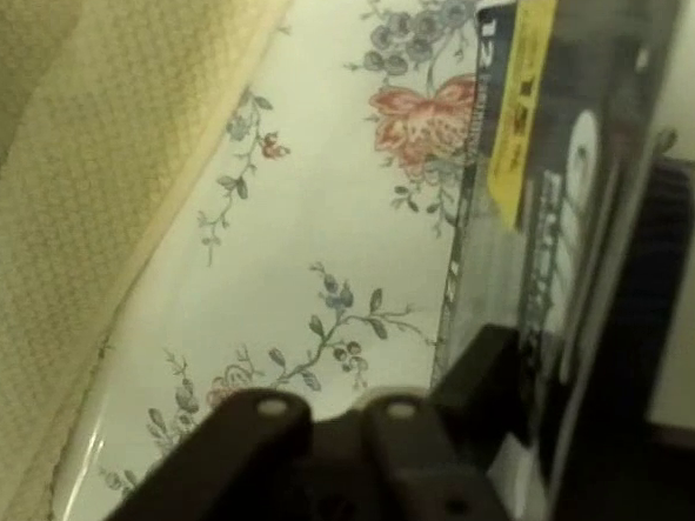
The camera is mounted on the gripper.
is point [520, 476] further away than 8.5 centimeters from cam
Yep.

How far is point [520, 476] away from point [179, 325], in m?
0.173 meters.

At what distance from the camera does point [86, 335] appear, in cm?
29.6 centimeters.

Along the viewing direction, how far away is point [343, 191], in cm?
25.0 centimeters.

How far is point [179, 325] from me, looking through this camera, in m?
0.290 meters.

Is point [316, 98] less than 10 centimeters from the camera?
Nope.

